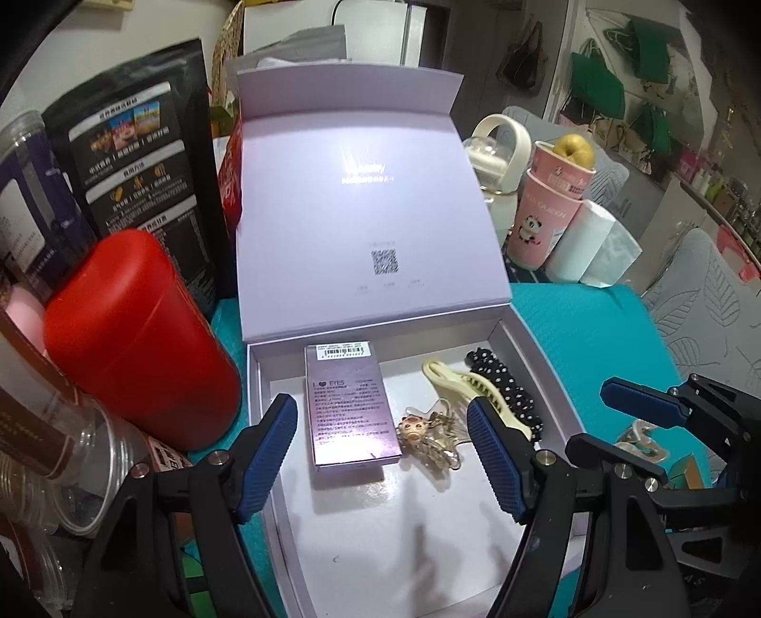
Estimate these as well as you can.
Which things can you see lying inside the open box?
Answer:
A purple carton, a claw clip, a cream clip and a black polka-dot hair accessory
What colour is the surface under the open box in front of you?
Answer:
The open box is resting on a teal, cloth-like surface.
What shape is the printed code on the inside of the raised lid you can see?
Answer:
Square
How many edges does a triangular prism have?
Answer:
Nine edges
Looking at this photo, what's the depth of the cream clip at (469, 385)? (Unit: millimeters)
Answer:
215
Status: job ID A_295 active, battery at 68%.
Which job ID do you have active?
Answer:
A_295
